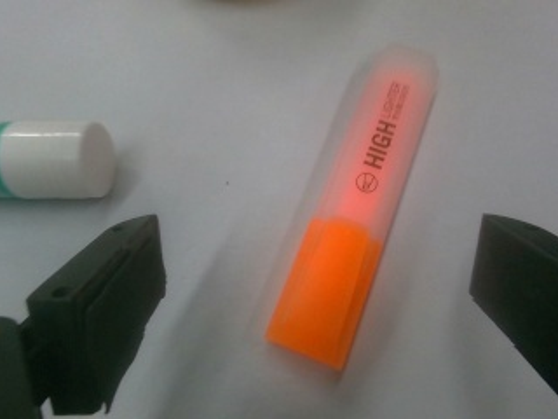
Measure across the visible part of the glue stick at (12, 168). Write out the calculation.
Physical size ≈ 2.3 cm
Edges: (12, 123), (12, 196)
Size in the image = 196 − 123 = 73 px
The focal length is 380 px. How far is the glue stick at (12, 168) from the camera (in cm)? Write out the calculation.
Depth = focal length × physical size ÷ size in the image = 380 × 2.3 ÷ 73 = 12.0 cm
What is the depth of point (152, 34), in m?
0.16
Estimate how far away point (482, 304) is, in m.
0.09
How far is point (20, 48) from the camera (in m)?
0.16
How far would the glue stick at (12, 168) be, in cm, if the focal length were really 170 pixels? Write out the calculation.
Depth = focal length × physical size ÷ size in the image = 170 × 2.3 ÷ 73 = 5.4 cm
